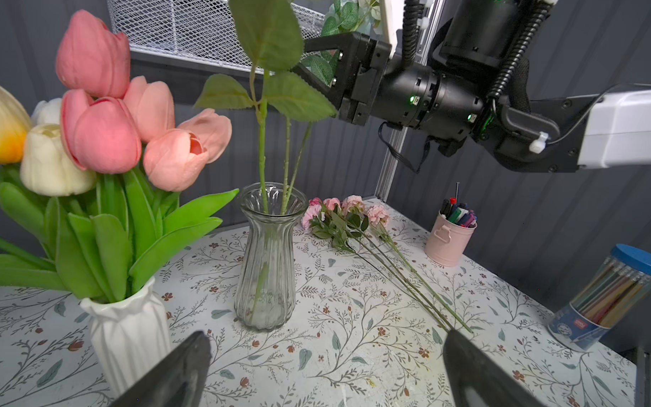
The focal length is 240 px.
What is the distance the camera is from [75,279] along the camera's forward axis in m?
0.177

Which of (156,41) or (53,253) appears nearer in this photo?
(53,253)

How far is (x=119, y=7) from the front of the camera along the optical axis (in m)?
0.318

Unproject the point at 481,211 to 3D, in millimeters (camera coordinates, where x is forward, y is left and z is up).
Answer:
(714, -463, -22)

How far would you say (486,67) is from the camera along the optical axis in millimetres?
212

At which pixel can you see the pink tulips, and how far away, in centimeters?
(100, 136), 13.5 centimeters

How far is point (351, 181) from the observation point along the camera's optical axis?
2.814ft

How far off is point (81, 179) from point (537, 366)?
2.192ft

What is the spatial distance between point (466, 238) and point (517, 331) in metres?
0.202

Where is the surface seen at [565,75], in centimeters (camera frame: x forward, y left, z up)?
(54.2, -54.0, 26.9)

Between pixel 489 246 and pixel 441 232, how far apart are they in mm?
215

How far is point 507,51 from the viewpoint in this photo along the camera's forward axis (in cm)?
20.4

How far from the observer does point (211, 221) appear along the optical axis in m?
0.189

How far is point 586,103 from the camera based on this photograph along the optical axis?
0.628 feet

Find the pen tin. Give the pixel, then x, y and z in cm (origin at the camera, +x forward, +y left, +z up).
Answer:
[449,241], at (60.6, -31.4, -8.9)

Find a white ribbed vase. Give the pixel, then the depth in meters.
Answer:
[130, 337], 0.211 meters

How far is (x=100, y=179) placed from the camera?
0.537ft

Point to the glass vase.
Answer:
(265, 259)

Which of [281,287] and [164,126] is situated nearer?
[164,126]

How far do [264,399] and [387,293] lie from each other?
0.985ft

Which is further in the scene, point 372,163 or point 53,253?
point 372,163
